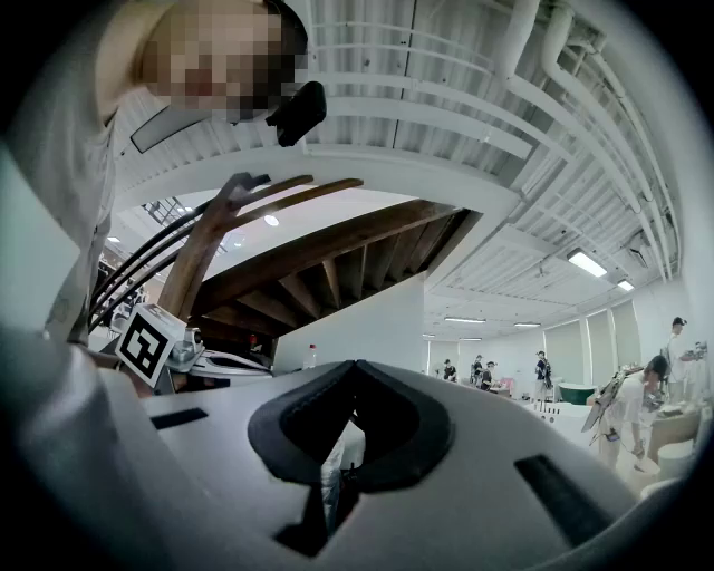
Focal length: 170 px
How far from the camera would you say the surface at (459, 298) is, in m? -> approximately 2.88 metres
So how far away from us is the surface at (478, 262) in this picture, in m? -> approximately 2.09 metres
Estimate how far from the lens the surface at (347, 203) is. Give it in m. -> approximately 1.05 metres
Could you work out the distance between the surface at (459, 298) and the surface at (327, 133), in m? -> approximately 3.15 metres
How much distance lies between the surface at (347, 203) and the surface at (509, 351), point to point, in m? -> approximately 7.27 metres
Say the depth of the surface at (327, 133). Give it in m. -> approximately 0.95 metres
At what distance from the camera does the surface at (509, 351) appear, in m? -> approximately 4.66 metres
